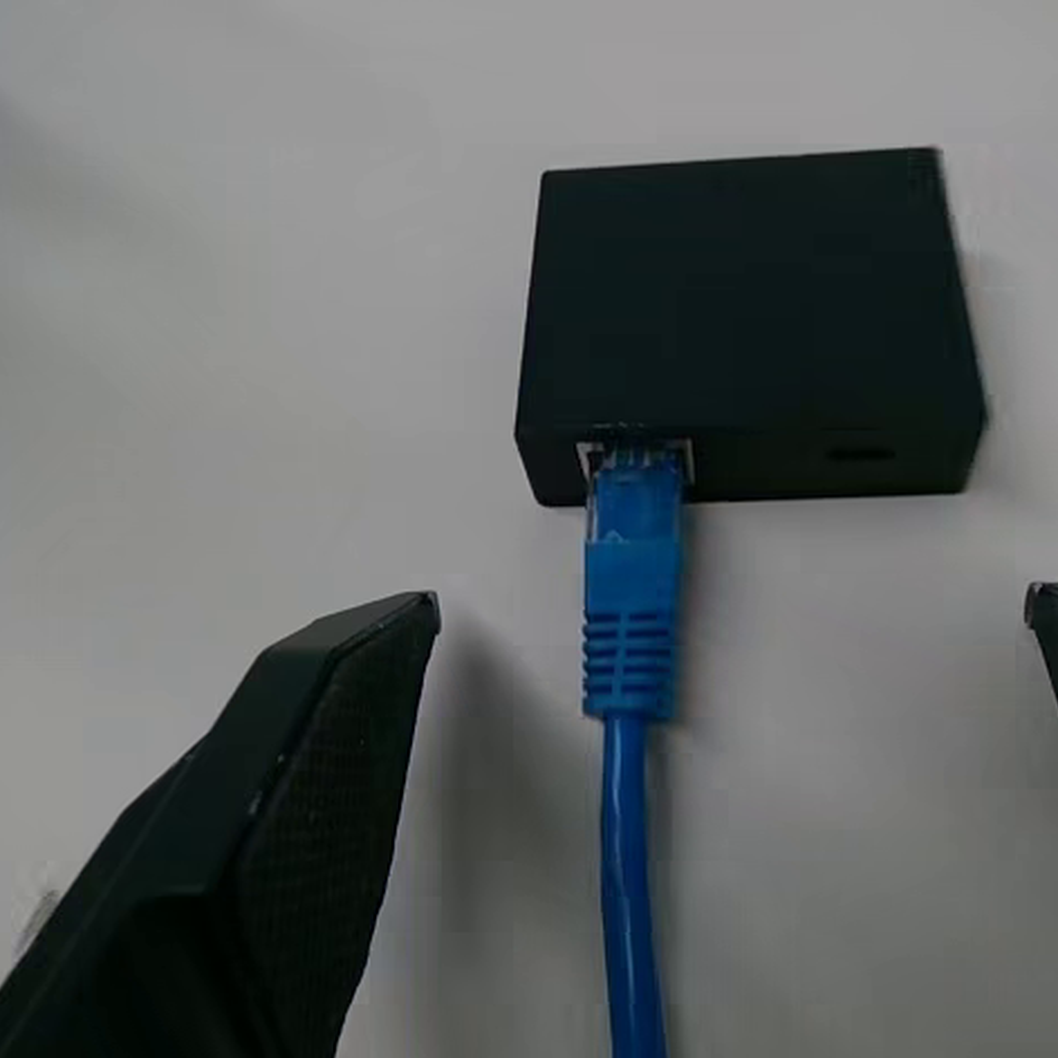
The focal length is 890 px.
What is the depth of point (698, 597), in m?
0.114
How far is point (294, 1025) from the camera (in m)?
0.064
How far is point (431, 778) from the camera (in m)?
0.105
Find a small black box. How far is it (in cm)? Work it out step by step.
Position in the image: (758, 312)
Endpoints: (527, 340), (966, 319)
Span in pixels = √((966 − 527)² + (340 − 319)²) = 440 px
Physical span ≈ 5.5 cm
Distance from the camera = focal length × physical span ÷ span in pixels = 890 × 5.5 ÷ 440 = 11.1 cm
